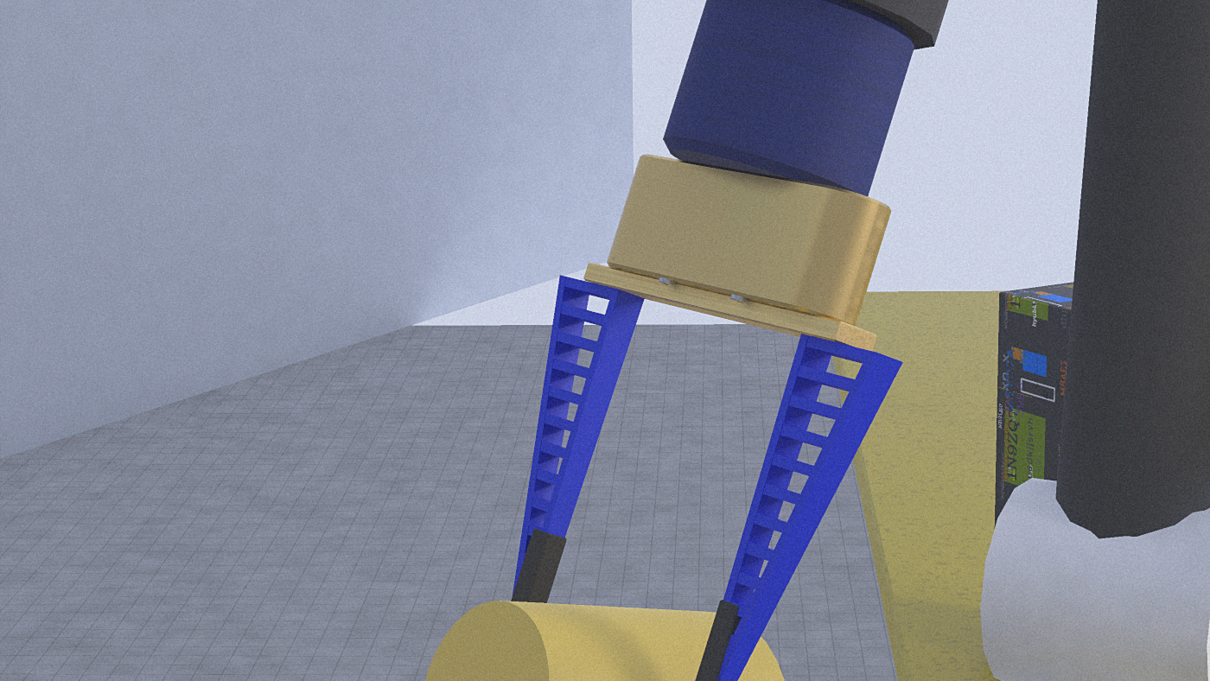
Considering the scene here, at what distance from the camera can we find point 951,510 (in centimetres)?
166.2

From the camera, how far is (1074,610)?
1.130 meters

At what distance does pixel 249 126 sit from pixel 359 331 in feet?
1.940

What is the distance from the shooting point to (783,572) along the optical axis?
0.709 m

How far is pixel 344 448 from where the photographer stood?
178.22 inches

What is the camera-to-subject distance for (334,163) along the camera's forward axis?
5.269m

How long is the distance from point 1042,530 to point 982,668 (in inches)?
9.20

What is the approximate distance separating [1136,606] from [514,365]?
407.7 cm

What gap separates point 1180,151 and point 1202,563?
18.1 centimetres

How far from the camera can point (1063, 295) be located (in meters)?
1.342

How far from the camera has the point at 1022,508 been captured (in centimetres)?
116.2

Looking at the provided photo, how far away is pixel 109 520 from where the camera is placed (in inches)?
161.34

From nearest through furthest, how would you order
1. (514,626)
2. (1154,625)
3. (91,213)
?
(514,626) → (1154,625) → (91,213)

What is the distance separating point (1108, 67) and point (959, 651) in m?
0.392

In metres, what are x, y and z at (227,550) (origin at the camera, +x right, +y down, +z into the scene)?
(-0.585, 0.325, 3.930)

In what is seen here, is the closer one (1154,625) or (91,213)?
(1154,625)

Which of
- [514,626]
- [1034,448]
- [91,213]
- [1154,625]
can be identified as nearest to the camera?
[514,626]

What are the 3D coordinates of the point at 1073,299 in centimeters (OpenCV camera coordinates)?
(21.3, -1.9, 115.4)

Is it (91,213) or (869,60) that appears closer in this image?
(869,60)

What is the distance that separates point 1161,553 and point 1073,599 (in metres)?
0.044

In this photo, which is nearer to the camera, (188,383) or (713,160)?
(713,160)

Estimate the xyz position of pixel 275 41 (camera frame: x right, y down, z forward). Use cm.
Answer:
(-65.8, -59.6, 505.7)

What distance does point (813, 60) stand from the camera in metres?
0.728
